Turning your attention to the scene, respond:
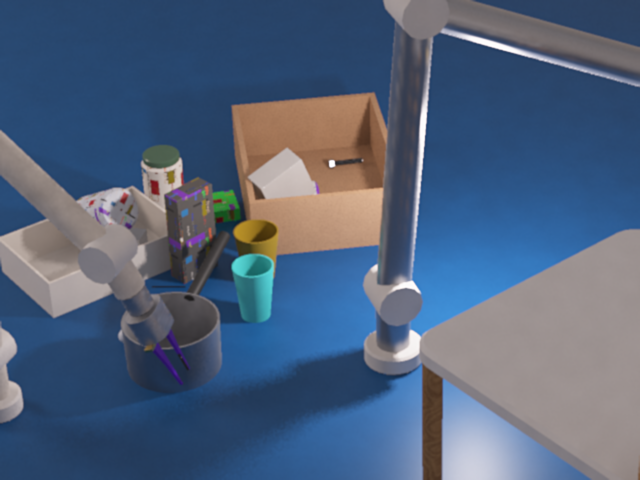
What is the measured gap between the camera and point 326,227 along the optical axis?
324.2cm

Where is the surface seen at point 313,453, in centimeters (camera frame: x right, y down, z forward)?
(-1.1, 34.7, 275.6)

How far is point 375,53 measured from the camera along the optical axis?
397.9 centimetres

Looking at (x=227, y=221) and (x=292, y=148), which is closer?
(x=227, y=221)

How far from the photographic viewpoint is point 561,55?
265.7cm

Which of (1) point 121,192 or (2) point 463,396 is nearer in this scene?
(2) point 463,396

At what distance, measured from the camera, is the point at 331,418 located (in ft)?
9.288

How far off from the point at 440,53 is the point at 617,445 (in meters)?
2.051

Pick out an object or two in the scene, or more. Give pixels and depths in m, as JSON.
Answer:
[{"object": "pot", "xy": [186, 330], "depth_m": 3.031}]

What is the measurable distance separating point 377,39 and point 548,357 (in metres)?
1.965

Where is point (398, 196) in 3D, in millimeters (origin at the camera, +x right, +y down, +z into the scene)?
(128, -71, 2761)

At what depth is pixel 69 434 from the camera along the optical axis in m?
2.819

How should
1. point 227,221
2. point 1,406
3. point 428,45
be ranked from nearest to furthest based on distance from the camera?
point 428,45 → point 1,406 → point 227,221

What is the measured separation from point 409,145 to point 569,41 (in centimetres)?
30.0

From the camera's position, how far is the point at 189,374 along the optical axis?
2891 millimetres

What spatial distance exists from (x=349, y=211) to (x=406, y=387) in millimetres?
462

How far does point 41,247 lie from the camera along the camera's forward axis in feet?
10.731

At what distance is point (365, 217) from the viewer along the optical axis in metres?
3.241
